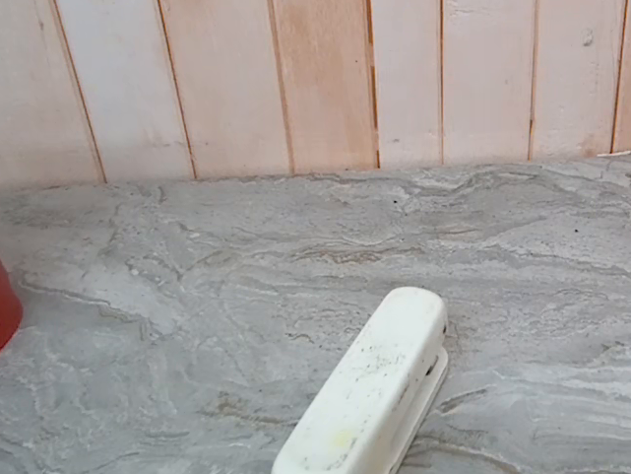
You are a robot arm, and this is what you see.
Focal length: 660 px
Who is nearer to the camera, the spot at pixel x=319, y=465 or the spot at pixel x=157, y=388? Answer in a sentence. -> Weighing the spot at pixel x=319, y=465 against the spot at pixel x=157, y=388 for camera distance, the nearer is the spot at pixel x=319, y=465.
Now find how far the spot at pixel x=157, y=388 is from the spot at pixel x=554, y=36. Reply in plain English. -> Straight-line distance, the spot at pixel x=554, y=36 to the spot at pixel x=157, y=388: 12.8 in.
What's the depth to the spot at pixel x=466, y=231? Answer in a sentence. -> Along the camera's viewing axis, the spot at pixel x=466, y=231 is 16.1 in out.
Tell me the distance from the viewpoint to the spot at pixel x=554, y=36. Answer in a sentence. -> The spot at pixel x=554, y=36 appears at a camera distance of 17.4 in.
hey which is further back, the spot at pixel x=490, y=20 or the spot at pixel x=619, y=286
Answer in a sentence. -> Between the spot at pixel x=619, y=286 and the spot at pixel x=490, y=20, the one that lies farther from the camera is the spot at pixel x=490, y=20.
